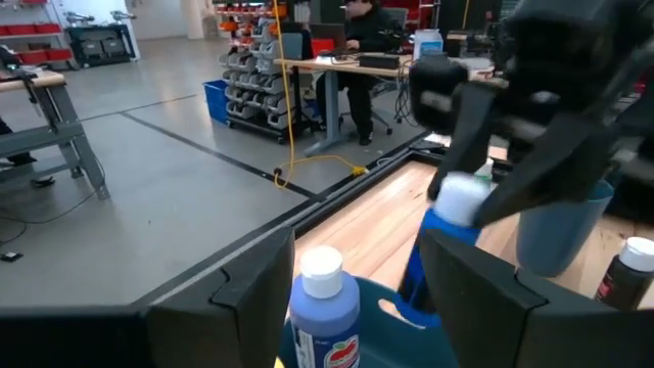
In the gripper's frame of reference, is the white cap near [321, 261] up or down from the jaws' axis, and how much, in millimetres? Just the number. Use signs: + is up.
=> -62
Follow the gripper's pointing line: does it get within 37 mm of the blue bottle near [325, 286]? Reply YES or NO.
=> NO
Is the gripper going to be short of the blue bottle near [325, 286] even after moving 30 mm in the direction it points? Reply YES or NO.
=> YES
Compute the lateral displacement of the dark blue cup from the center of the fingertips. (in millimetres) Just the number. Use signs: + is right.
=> 244
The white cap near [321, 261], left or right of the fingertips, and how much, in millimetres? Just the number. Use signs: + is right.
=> -16
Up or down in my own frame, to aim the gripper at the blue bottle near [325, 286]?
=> down
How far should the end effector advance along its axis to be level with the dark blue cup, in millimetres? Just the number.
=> 238
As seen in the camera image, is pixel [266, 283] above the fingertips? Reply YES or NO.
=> NO
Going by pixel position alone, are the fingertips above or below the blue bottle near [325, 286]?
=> above
